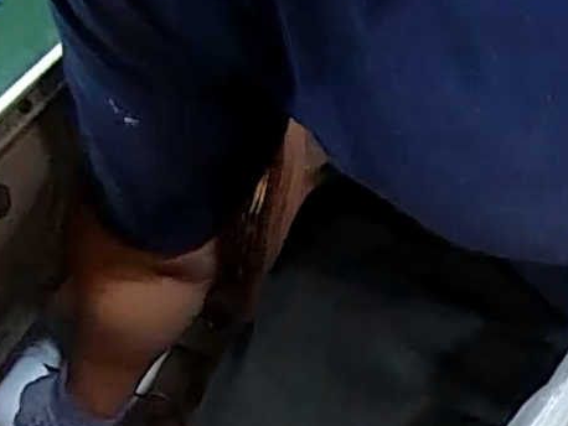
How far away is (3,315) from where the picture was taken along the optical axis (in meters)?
0.455

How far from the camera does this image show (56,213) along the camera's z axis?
473 mm

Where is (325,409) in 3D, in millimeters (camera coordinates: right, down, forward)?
(17, 78, 287)

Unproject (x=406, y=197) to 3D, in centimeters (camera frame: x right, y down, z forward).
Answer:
(4.7, -0.6, 27.0)

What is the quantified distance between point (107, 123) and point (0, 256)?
0.527 ft

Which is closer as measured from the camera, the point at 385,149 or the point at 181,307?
the point at 385,149

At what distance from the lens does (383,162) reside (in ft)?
0.839

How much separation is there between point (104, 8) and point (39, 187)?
0.226 m

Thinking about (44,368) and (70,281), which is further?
(44,368)

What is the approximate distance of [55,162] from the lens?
45.2 cm

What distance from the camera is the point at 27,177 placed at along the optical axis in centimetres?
43.8

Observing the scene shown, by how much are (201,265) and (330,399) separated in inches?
6.89

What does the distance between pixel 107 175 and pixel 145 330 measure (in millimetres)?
154

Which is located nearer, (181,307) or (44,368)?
(181,307)

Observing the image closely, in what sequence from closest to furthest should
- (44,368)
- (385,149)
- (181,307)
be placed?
(385,149)
(181,307)
(44,368)

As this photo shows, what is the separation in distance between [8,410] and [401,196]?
1.922 ft

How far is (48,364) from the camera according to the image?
0.766 metres

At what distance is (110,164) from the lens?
0.356 meters

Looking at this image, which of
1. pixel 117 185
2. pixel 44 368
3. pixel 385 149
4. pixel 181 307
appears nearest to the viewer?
pixel 385 149

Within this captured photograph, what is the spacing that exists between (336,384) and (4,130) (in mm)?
218

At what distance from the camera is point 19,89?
0.366 metres

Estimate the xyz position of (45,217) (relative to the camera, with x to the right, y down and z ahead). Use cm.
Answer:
(-15.6, 0.2, 46.7)

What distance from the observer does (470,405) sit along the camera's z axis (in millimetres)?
297
